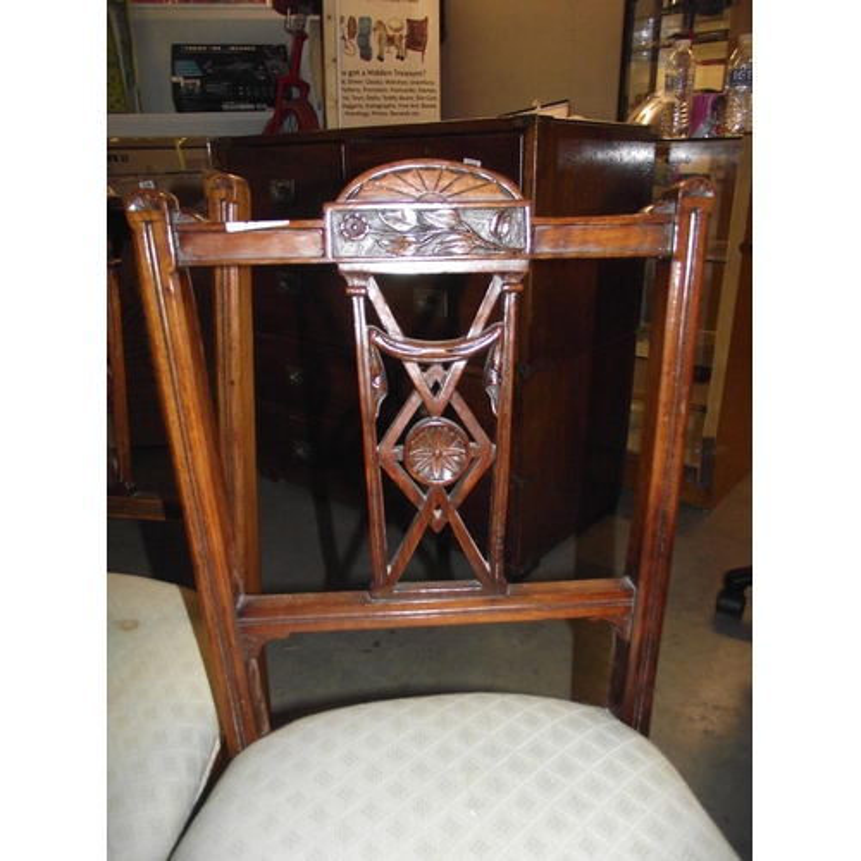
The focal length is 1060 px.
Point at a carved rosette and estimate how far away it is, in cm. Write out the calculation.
Location: (436, 452)
Edges: (407, 436), (465, 467)
Size in the image = sqrt((465 - 407)**2 + (467 - 436)**2) = 66 px
True size ~ 5.5 cm
Distance = focal length * true size / size in the image = 1060 * 5.5 / 66 = 88.3 cm
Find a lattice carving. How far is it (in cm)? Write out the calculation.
Location: (433, 369)
Edges: (426, 162), (439, 589)
Size in the image = sqrt((439 - 426)**2 + (589 - 162)**2) = 427 px
True size ~ 34.1 cm
Distance = focal length * true size / size in the image = 1060 * 34.1 / 427 = 84.7 cm
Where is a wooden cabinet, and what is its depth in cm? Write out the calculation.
Location: (441, 305)
Edges: (214, 161), (631, 391)
Size in the image = sqrt((631 - 214)**2 + (391 - 161)**2) = 476 px
True size ~ 76.0 cm
Distance = focal length * true size / size in the image = 1060 * 76.0 / 476 = 169.2 cm
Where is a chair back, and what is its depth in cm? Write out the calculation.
Location: (426, 408)
Edges: (167, 424), (689, 398)
Size in the image = sqrt((689 - 167)**2 + (424 - 398)**2) = 523 px
True size ~ 42.4 cm
Distance = focal length * true size / size in the image = 1060 * 42.4 / 523 = 85.9 cm
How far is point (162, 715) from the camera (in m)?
0.955
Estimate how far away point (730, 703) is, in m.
1.416
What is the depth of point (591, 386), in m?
1.726
